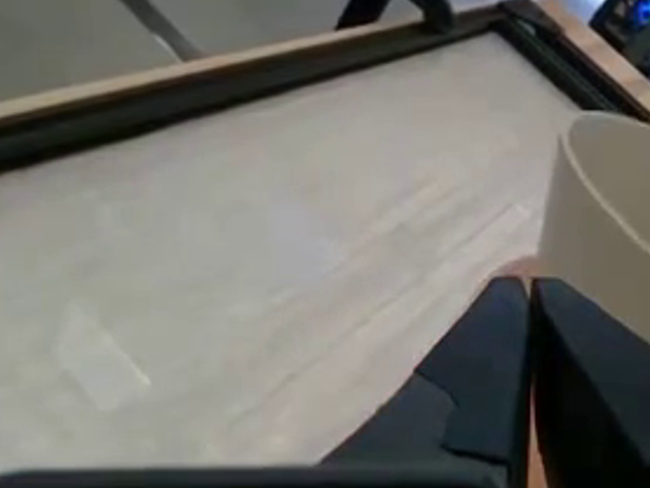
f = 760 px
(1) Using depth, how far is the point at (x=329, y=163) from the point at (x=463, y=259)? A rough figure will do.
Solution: 4 inches.
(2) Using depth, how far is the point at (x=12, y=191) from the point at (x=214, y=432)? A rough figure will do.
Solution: 6 inches.
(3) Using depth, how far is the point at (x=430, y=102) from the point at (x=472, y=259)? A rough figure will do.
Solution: 7 inches.
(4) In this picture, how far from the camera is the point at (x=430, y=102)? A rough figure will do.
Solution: 25 inches.
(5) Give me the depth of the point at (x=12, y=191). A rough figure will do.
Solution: 16 inches.
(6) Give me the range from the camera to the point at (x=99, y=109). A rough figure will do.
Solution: 17 inches.
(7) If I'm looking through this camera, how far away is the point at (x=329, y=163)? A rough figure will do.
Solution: 20 inches.
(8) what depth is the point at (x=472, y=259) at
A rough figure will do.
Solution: 20 inches.
